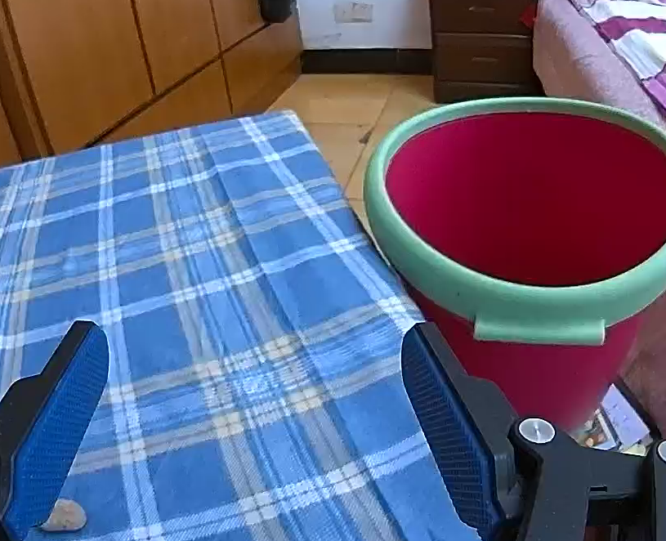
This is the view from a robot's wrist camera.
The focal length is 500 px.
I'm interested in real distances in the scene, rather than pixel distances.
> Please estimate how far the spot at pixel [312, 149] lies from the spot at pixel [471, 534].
35.2 cm
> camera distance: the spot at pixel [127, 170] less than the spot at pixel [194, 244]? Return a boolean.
false
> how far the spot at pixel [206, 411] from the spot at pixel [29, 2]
94.5 cm
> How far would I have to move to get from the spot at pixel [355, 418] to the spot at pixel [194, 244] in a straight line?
18.1 cm
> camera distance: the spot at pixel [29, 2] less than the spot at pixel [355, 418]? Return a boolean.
false
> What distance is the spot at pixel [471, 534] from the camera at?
17.8 cm
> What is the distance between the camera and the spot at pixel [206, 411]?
23.5 cm
